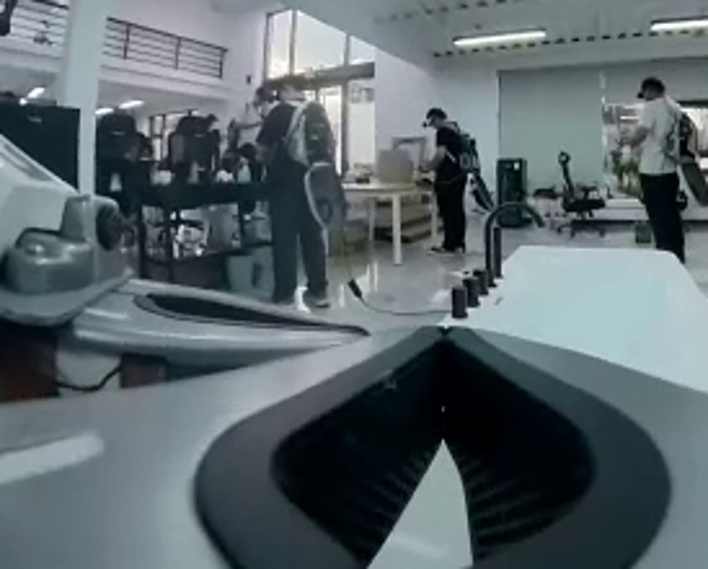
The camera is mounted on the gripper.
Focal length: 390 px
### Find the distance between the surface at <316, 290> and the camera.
The camera is 2849 mm from the surface at <316, 290>.

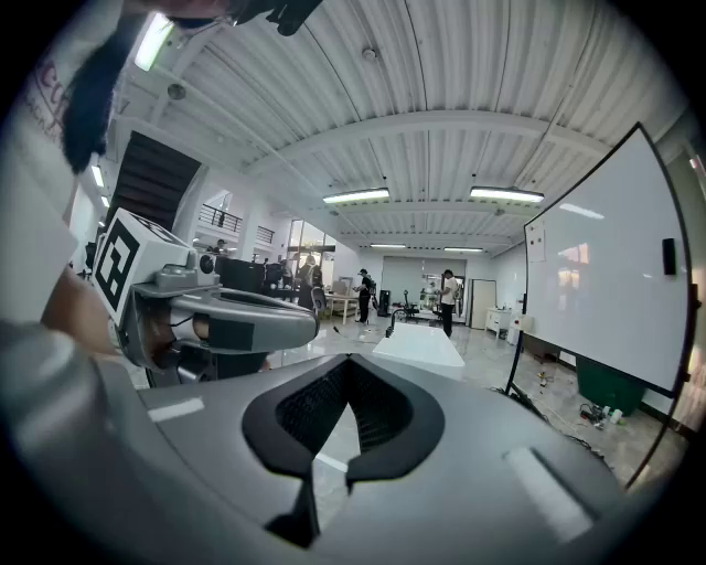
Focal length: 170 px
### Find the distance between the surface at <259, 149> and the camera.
The camera is 1775 mm from the surface at <259, 149>.

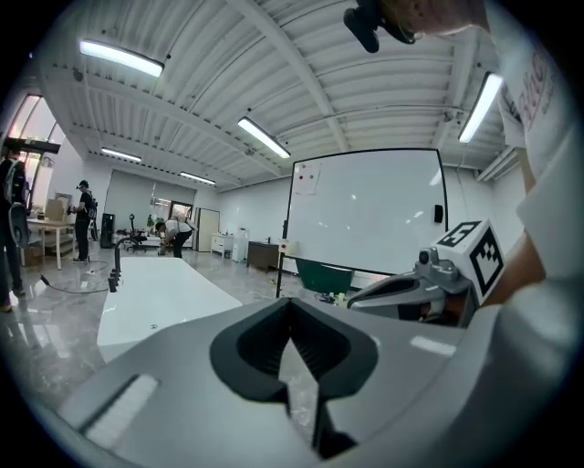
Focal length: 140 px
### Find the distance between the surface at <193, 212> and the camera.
The camera is 4358 mm from the surface at <193, 212>.

